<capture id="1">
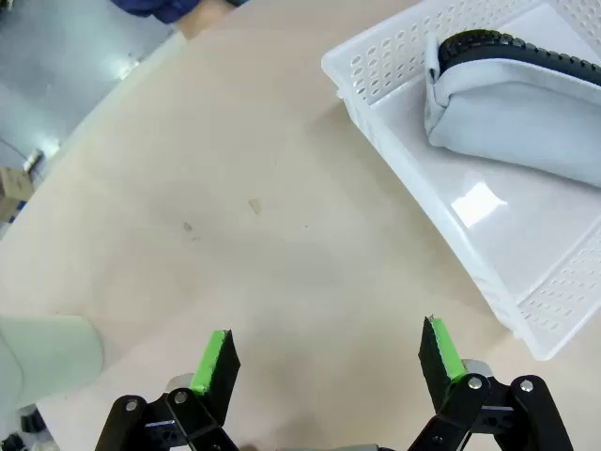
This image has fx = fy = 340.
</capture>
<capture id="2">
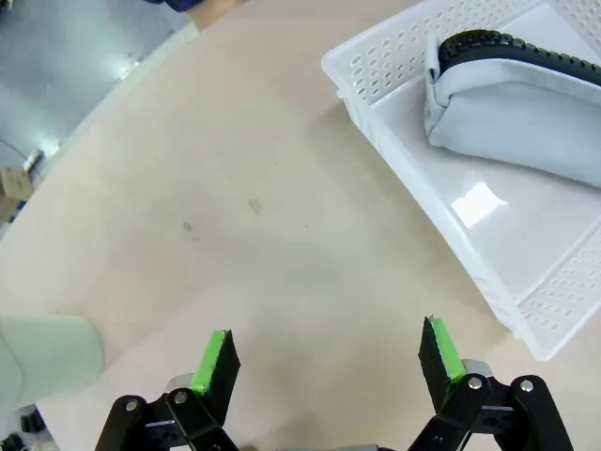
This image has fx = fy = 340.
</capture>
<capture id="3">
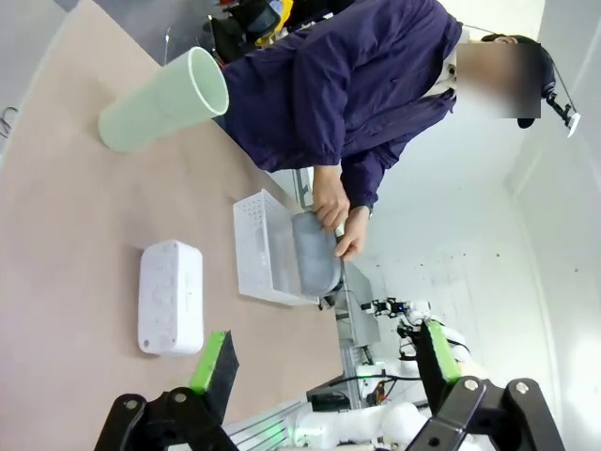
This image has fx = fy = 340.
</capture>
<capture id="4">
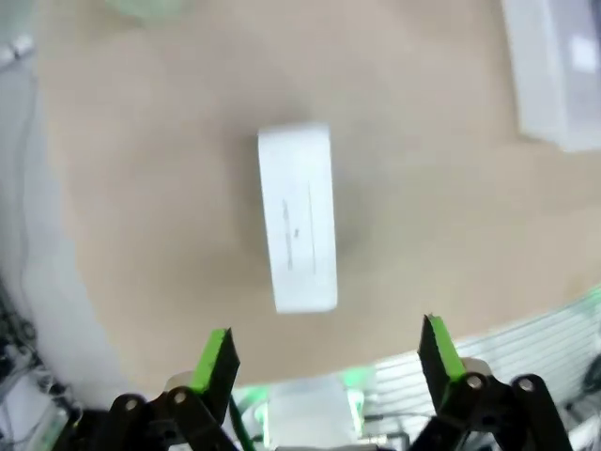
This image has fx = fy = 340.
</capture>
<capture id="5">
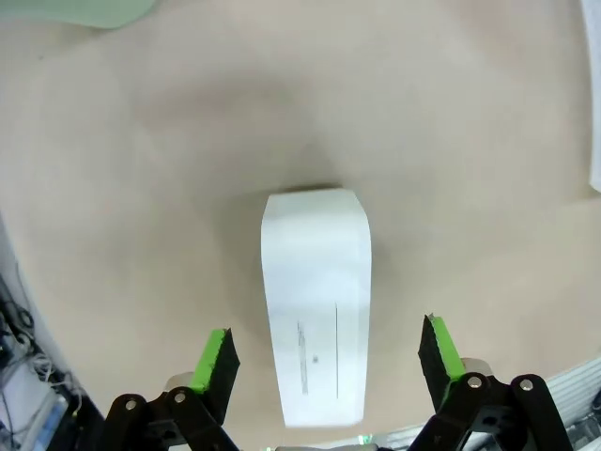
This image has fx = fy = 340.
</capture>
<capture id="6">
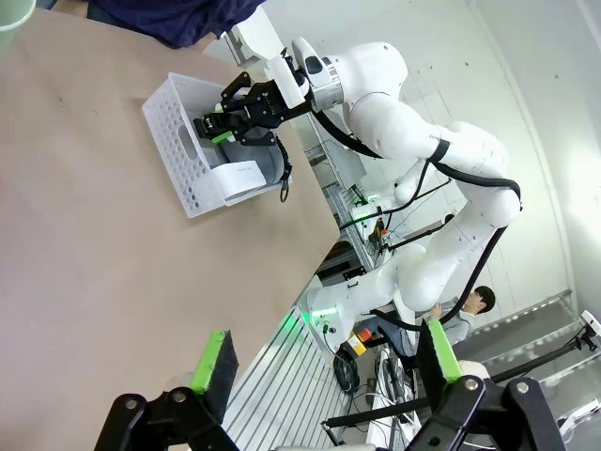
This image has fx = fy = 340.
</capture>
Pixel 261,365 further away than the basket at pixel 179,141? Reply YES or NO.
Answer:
YES
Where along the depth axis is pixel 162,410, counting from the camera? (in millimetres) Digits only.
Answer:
93
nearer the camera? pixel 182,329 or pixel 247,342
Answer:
pixel 182,329
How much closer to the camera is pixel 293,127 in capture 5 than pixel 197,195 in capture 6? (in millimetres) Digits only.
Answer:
273
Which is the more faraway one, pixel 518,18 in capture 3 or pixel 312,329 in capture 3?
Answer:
pixel 518,18 in capture 3
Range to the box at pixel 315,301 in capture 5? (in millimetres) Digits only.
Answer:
148
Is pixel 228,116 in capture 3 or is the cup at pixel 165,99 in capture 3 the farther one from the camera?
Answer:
pixel 228,116 in capture 3
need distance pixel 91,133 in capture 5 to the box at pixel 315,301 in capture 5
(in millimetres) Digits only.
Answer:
173
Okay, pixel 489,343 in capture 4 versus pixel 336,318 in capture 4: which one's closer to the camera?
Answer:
pixel 336,318 in capture 4
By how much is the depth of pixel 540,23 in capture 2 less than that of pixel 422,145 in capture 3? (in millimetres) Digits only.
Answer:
2936
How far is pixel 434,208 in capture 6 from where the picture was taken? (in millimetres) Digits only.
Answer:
3176
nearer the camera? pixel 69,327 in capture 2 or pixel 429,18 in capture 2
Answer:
pixel 429,18 in capture 2
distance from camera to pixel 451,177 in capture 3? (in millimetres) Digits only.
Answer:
3455
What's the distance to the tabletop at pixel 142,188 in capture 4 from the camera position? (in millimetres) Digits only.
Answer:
289
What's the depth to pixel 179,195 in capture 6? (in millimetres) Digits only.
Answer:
477
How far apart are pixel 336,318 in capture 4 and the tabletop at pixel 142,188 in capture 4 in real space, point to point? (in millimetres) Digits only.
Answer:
229
